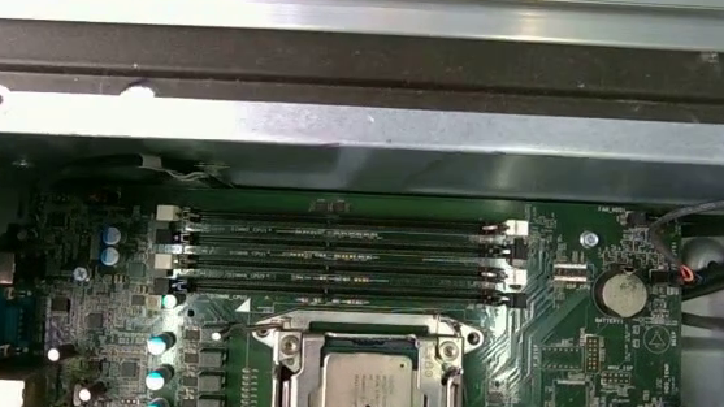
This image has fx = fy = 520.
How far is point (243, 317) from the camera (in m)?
0.230
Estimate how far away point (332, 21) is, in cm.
26.1
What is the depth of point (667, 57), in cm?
8.4
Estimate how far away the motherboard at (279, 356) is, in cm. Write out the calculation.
Real span ≈ 28.0 cm
Opposite edges: (44, 356), (679, 356)
Span in the image = 679 − 44 = 635 px
Distance from the camera = focal length × real span ÷ span in the image = 520 × 28.0 ÷ 635 = 22.9 cm
